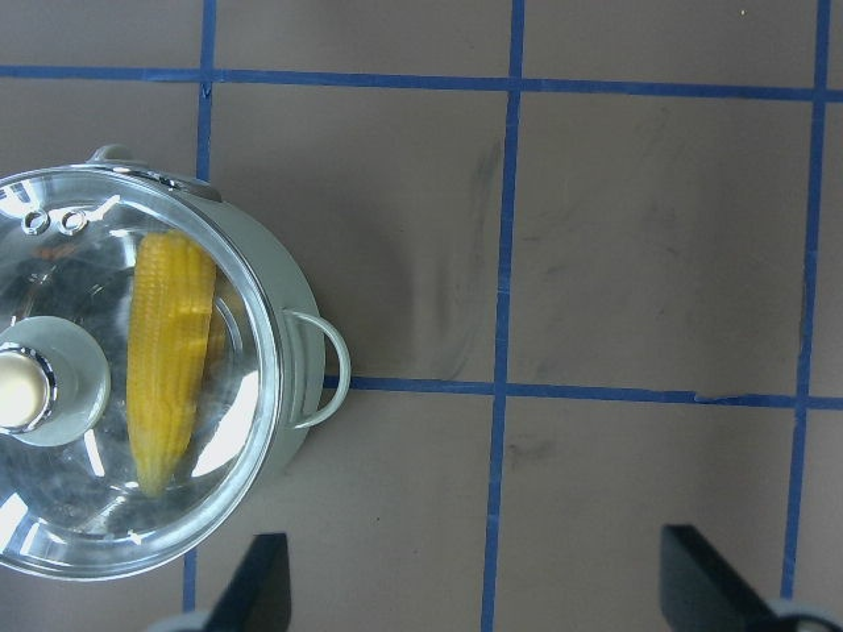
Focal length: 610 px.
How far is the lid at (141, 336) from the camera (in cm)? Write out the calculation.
Actual size ≈ 24.4 cm
Edge pixels: (141, 170), (141, 569)
Size in pixels = 569 - 170 = 399 px
Distance = focal length × actual size / size in pixels = 610 × 24.4 / 399 = 37.3 cm
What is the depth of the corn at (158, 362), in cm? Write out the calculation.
Actual size ≈ 4.7 cm
Edge pixels: (128, 360), (203, 367)
Size in pixels = √((203 - 128)² + (367 - 360)²) = 75 px
Distance = focal length × actual size / size in pixels = 610 × 4.7 / 75 = 38.2 cm
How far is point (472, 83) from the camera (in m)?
0.472
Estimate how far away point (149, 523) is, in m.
0.383
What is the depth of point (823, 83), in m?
0.465
